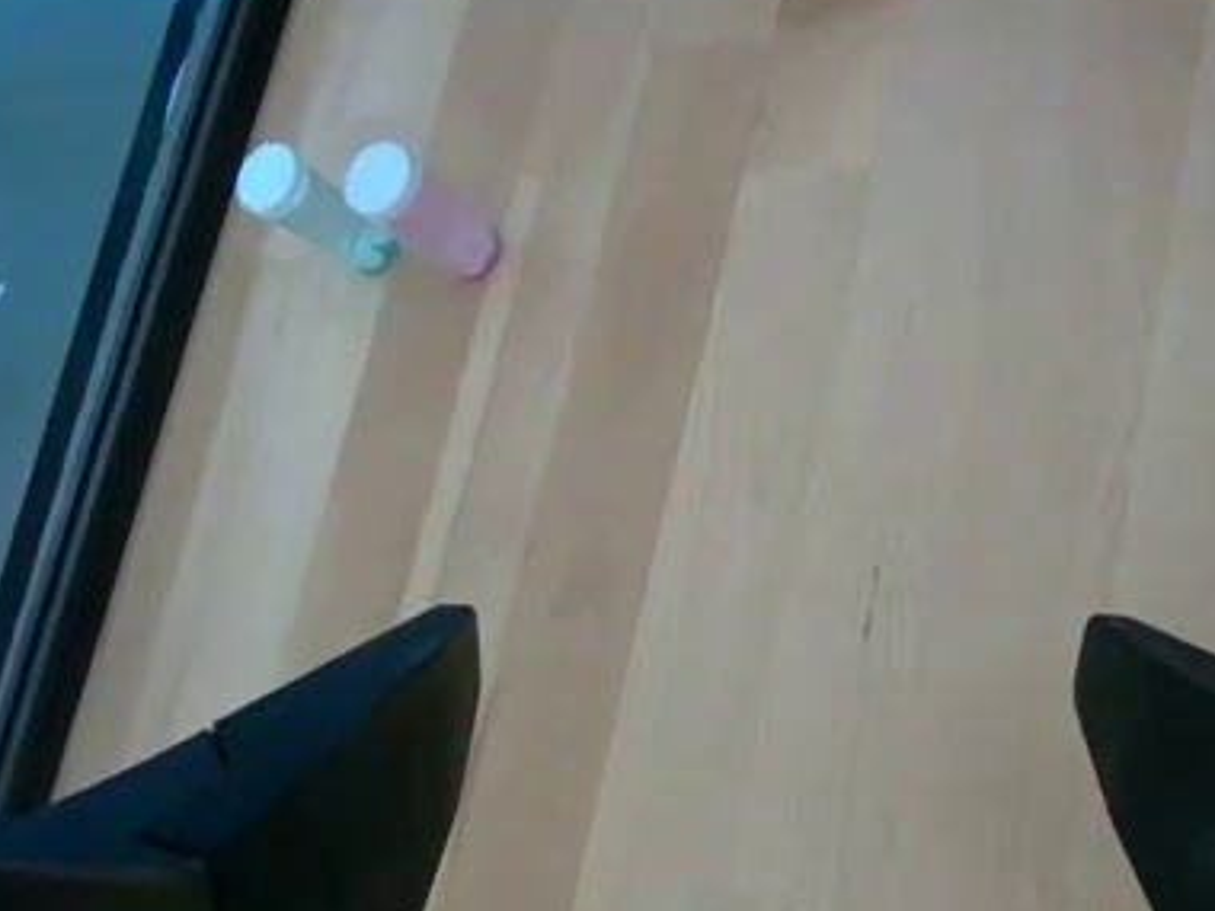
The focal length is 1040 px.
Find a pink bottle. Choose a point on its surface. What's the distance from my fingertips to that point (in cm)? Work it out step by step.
Where the fingertips would meet: pixel (782, 668), depth ≈ 11.0 cm
Pink bottle: pixel (439, 222), depth ≈ 36.5 cm
Ahead = object depth - fingertip depth = 36.5 - 11.0 = 25.5 cm
Right of the fingertips ≈ -9.7 cm
Down from the fingertips ≈ -11.2 cm
Distance = √(ahead² + right² + down²) = √(25.5² + (-9.7)² + (-11.2)²) = 29.5 cm
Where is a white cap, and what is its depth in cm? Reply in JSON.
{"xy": [382, 183], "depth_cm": 34.5}
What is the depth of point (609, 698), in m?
0.342
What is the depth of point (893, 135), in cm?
34.7
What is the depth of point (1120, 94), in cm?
32.1
